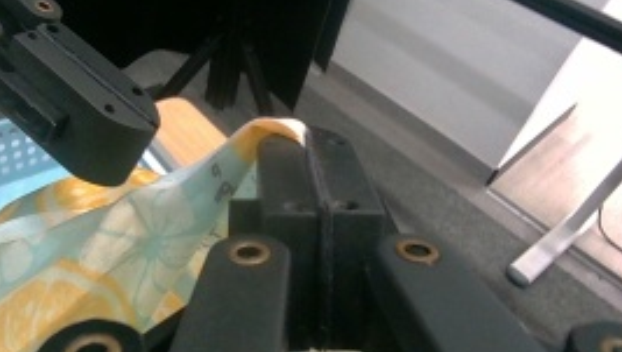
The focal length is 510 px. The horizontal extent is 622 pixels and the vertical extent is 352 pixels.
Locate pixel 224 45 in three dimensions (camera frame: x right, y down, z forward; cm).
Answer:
(-28.1, -42.4, 160.0)

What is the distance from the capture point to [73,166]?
126 mm

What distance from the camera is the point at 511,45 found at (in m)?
1.57

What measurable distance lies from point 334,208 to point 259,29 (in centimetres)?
154.8

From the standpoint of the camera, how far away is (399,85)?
6.226 ft

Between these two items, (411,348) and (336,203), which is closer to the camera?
(411,348)

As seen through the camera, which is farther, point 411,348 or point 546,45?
point 546,45

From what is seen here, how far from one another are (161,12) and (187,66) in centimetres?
18.3

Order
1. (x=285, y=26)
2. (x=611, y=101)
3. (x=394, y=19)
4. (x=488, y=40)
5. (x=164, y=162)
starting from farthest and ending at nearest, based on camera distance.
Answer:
(x=611, y=101)
(x=394, y=19)
(x=488, y=40)
(x=285, y=26)
(x=164, y=162)

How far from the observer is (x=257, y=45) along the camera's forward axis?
5.190 feet

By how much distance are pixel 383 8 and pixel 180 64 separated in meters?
0.75

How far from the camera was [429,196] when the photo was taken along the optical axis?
5.584 feet

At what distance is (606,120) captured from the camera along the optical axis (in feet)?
7.80

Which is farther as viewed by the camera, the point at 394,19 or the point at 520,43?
the point at 394,19

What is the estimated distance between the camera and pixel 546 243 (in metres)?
1.61

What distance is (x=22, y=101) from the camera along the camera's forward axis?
0.383ft

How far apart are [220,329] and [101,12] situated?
4.780 feet

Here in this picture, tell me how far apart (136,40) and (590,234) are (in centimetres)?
157.9

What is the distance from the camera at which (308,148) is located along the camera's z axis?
0.344 feet

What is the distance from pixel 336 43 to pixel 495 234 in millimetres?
926

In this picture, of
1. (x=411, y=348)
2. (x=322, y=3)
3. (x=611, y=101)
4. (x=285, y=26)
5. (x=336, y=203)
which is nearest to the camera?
(x=411, y=348)

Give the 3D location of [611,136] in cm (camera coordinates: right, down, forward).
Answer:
(126.6, -17.4, 228.5)

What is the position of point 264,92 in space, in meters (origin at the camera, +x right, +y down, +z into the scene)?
(-0.155, -0.274, 1.630)
